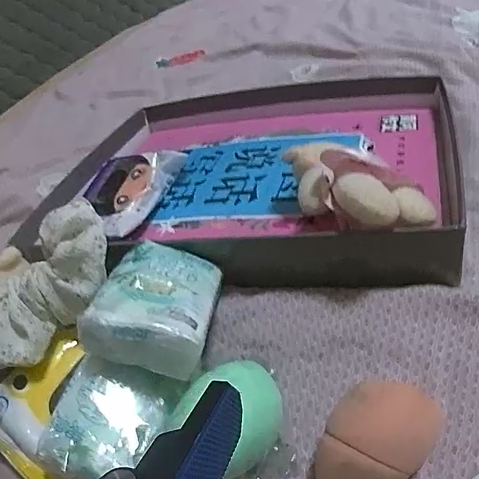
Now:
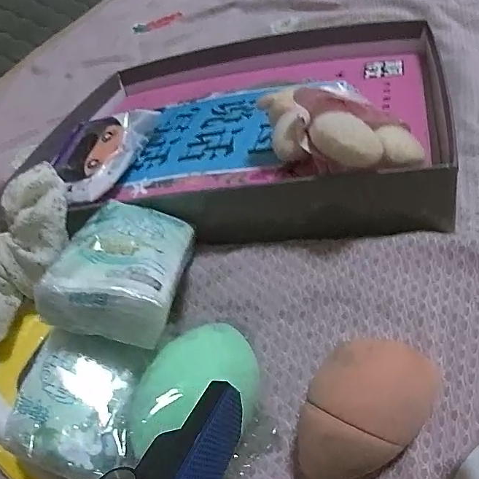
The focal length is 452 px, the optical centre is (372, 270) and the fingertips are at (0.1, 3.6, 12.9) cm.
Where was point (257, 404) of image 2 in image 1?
[278, 434]
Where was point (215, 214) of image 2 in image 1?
[241, 259]
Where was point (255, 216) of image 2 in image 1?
[278, 264]
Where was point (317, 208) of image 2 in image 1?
[336, 260]
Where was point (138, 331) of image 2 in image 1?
[174, 364]
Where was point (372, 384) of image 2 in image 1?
[383, 420]
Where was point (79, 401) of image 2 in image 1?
[113, 423]
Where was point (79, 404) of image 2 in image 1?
[113, 426]
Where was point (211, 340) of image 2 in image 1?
[239, 375]
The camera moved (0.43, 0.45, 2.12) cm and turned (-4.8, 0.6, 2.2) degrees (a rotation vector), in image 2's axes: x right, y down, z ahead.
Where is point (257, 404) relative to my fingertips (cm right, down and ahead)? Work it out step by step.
Match in image 1: (278, 434)
Lens distortion: significant, but it mostly cancels in the depth
Corrected for the turn = (278, 434) rotated by (4.8, -0.6, -2.2) degrees = (281, 396)
Disparity in x = 281 - 257 = 24 px
Pixels from centre = 281 - 372 = -91 px
Depth = (focal length * move right - pixels from centre * move ahead) / disparity = (452 * 0.43 - (-91) * 2.12) / 24 = (194.36 - (-192.92)) / 24 = 387.28 / 24 = 16.1 cm
Right of the camera: about -4.3 cm
Down from the camera: about 5.1 cm
Offset = (right, down, depth) - fingertips = (-4.3, 5.1, 16.1) - (0.1, 3.6, 12.9) = (-4.4, 1.5, 3.2) cm
Between the fingers? no
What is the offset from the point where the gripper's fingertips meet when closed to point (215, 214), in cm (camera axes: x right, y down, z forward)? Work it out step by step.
Match in image 1: (241, 259)
Lens distortion: too large to triangulate
Depth by eye: about 19.8 cm
Right of the camera: about -7.2 cm
Down from the camera: about -2.6 cm
Offset = (right, down, depth) - fingertips = (-7.2, -2.6, 19.8) - (0.1, 3.6, 12.9) = (-7.3, -6.2, 6.9) cm
Between the fingers? no
